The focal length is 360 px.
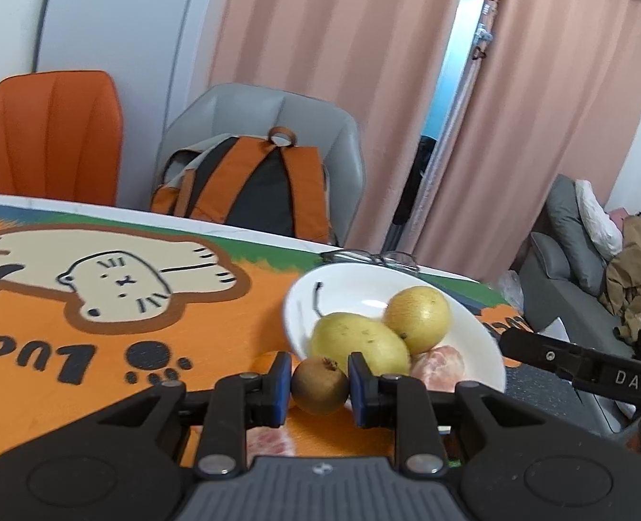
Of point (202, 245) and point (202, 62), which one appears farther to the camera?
point (202, 62)

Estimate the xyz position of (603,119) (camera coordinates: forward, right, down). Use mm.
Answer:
(1494, 1700, -878)

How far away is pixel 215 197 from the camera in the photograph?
63.3 cm

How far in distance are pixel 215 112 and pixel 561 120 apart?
1743mm

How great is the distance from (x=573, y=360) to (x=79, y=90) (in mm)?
1095

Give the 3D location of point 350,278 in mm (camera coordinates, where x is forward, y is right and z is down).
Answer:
(354, 30, 18)

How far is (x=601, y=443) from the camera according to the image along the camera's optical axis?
0.048 metres

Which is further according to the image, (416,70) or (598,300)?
(598,300)

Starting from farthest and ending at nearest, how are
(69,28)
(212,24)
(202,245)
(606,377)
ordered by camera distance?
(212,24) > (69,28) > (202,245) > (606,377)

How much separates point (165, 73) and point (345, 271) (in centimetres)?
84.6

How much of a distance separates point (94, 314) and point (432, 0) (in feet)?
5.294

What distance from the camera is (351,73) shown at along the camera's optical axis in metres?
1.300

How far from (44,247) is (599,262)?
224.2 centimetres

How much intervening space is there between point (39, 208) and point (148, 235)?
18.7cm

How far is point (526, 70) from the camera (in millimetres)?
1296

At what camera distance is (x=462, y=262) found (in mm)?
1846

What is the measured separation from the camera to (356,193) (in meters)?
0.746

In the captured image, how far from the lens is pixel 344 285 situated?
1.143 ft

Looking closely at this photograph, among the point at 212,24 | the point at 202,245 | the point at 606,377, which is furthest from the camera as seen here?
the point at 212,24

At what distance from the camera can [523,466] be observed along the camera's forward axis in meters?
0.050

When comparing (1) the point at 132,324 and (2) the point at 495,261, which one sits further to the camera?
(2) the point at 495,261

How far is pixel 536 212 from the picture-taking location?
1.762 m

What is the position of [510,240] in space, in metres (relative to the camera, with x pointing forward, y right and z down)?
(1.830, 1.091, -0.123)
